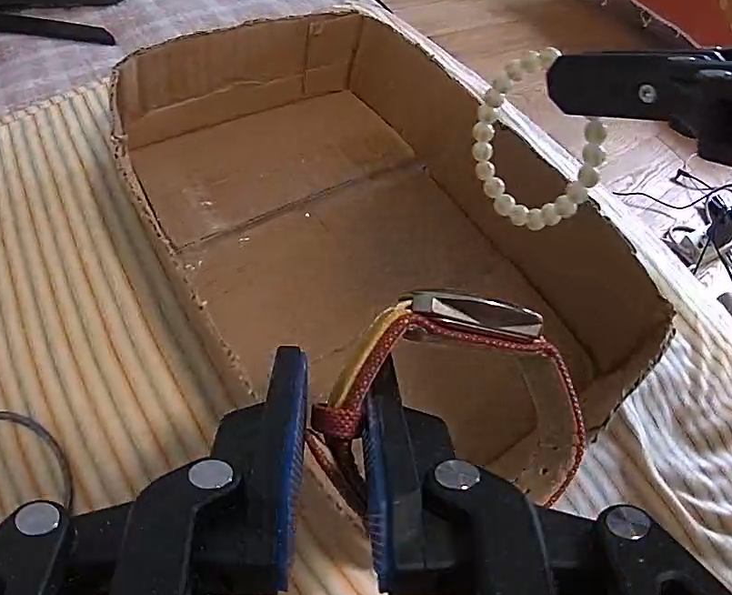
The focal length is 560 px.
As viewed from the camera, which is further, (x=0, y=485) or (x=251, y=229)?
(x=251, y=229)

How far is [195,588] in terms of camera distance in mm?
66

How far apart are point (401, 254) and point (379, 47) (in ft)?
0.43

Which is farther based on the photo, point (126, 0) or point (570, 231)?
point (126, 0)

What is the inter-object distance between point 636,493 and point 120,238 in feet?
0.94

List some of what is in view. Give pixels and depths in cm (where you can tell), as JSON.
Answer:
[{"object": "wristwatch", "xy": [472, 319], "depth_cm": 11.4}, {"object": "bracelet", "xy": [526, 196]}, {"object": "open cardboard box", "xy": [163, 215]}]

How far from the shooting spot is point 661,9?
1.25 m

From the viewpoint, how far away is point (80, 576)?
65mm

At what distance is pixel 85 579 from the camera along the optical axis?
2.59 inches

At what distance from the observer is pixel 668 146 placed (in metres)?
1.05

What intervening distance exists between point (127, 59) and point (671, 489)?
13.92 inches

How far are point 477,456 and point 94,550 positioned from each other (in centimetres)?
18.8

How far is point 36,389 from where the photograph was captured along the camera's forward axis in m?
0.21

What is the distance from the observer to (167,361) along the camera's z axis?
0.23 meters

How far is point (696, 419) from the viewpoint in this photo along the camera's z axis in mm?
275

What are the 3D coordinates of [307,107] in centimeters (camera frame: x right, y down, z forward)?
(-3.6, -11.8, 33.6)

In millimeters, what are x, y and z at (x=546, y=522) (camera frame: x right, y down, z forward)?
(27, 35, 77)

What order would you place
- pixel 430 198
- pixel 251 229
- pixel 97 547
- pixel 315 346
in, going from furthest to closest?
pixel 430 198 > pixel 251 229 > pixel 315 346 > pixel 97 547
